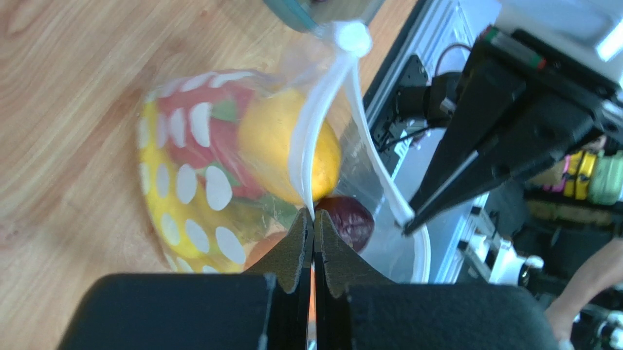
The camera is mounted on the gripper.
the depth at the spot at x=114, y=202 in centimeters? 31.5
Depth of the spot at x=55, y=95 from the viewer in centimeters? 27.4
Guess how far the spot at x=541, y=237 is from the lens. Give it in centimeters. 281.9
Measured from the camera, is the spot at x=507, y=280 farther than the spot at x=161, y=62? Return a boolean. True
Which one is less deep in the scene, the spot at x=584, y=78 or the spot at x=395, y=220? spot at x=584, y=78
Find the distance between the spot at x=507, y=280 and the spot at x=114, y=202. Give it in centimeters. 106.5
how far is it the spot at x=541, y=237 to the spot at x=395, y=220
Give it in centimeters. 332.4
